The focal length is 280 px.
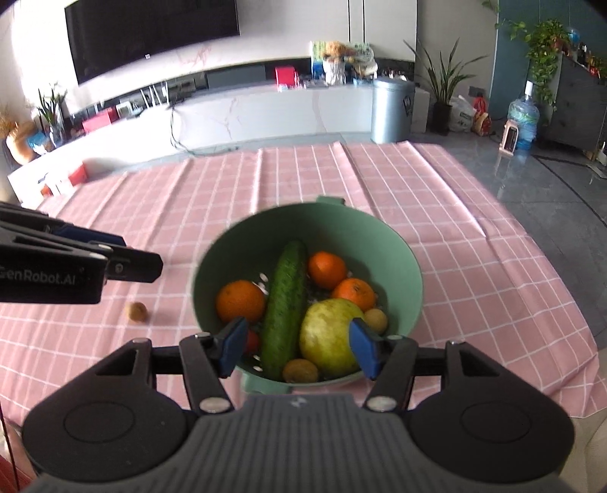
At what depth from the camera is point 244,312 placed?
24.3 cm

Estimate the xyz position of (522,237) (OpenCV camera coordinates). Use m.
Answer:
(0.367, -0.030, 0.362)

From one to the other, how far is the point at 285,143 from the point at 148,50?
44.48 inches

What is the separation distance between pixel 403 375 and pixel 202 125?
71.82 inches

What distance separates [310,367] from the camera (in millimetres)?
211

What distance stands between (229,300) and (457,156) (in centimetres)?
172.8

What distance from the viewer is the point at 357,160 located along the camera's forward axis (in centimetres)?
54.4

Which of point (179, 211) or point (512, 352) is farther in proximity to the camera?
point (179, 211)

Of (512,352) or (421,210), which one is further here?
(421,210)

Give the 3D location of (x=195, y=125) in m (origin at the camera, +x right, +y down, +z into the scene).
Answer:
(-0.641, -0.809, 1.554)

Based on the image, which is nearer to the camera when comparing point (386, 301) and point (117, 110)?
point (386, 301)

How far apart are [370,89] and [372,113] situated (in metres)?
0.167

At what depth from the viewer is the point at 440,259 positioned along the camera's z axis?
341 mm

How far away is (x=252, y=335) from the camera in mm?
239

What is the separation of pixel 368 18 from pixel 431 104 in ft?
2.474

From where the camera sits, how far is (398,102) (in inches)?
52.48

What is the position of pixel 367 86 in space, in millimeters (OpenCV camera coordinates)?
(422, -1053, 1513)

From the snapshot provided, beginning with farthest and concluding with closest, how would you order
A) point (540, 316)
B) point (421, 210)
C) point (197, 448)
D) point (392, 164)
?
point (392, 164) → point (421, 210) → point (540, 316) → point (197, 448)

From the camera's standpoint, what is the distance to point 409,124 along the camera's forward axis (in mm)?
1451

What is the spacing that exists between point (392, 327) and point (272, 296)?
113 mm

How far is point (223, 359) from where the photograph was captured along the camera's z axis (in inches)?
3.56

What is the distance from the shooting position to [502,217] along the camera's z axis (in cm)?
40.1

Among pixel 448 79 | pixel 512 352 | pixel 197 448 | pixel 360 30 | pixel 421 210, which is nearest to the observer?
pixel 197 448
